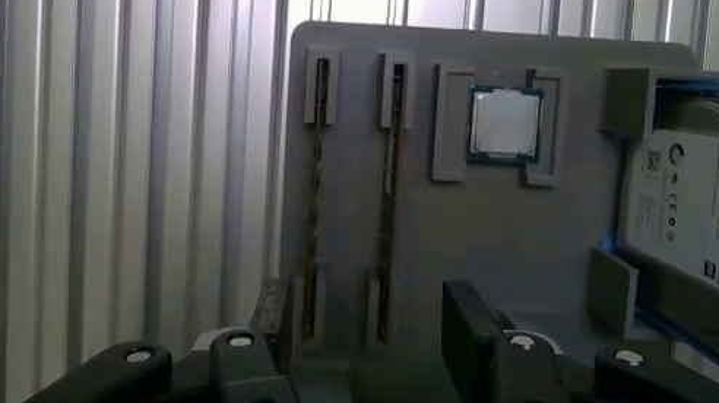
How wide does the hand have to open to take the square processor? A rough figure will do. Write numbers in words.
three centimetres

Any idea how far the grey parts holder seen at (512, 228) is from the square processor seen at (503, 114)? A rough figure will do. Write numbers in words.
six centimetres

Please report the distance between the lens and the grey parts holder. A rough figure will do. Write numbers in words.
thirty centimetres

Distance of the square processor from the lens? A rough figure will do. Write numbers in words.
twenty-eight centimetres

